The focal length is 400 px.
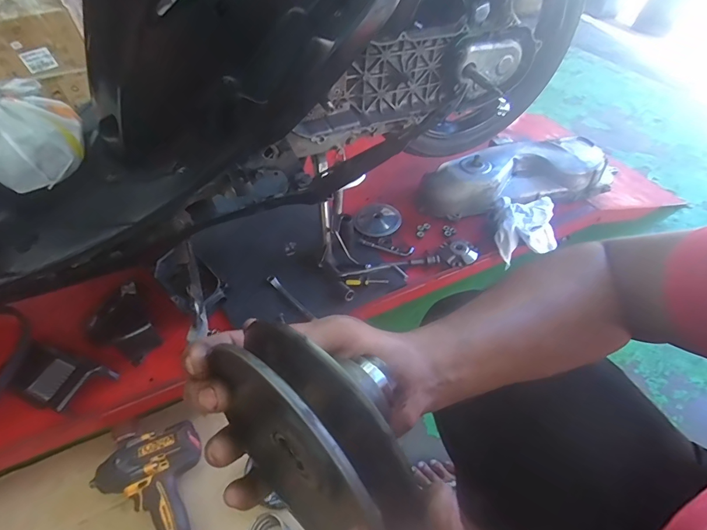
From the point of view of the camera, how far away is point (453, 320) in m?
0.294

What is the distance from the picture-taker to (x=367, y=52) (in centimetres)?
66.2

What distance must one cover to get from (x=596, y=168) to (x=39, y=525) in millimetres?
1302

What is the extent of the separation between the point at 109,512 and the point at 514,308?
77.7 cm

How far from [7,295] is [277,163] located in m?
0.406

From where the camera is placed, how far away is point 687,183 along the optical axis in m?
1.288

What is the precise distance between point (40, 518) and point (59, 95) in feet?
5.617

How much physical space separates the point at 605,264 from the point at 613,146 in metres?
1.380

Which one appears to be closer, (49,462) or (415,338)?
(415,338)

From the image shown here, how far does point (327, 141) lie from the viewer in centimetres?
69.2

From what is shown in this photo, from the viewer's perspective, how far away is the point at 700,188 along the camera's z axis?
1.260 meters

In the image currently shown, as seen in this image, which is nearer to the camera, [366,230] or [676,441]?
[676,441]

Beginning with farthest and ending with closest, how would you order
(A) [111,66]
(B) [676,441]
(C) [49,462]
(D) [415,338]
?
(C) [49,462] > (A) [111,66] > (B) [676,441] > (D) [415,338]

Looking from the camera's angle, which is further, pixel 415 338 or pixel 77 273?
pixel 77 273

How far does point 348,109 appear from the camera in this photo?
0.726m

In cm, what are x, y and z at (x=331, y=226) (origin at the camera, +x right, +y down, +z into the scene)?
(-4.4, -8.0, 82.5)

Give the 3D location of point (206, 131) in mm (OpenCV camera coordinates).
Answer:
(-195, -177, 532)

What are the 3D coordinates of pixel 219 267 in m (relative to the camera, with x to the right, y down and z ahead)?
(-0.265, 0.005, 0.793)

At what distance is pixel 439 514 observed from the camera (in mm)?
146

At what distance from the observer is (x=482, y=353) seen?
0.925 feet

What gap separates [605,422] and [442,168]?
0.621 m

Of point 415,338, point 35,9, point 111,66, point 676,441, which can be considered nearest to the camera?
point 415,338

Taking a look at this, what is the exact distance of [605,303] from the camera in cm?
32.7
